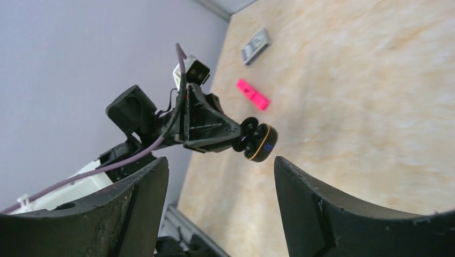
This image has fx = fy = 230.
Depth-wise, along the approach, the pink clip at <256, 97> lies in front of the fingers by 348 mm.
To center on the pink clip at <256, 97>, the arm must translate right.
